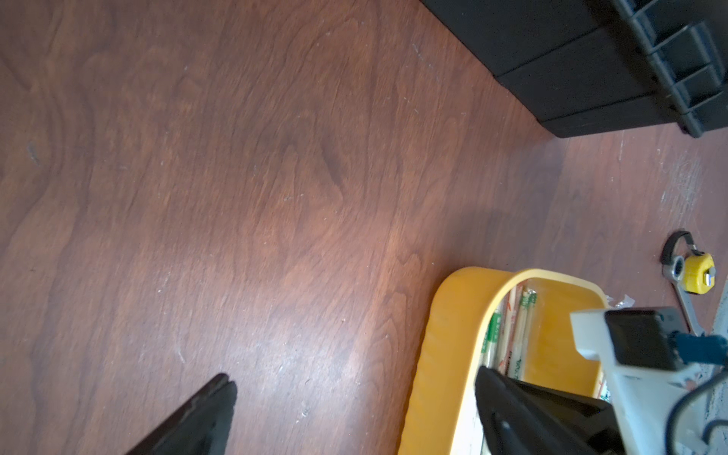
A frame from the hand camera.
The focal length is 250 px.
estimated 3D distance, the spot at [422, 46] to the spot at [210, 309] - 235 millimeters
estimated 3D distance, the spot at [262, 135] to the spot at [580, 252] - 369 millimeters
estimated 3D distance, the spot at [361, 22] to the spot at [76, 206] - 201 millimeters
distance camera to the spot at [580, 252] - 308 millimeters
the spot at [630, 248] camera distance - 353 millimeters
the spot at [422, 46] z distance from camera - 200 millimeters
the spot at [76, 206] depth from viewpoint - 133 millimeters
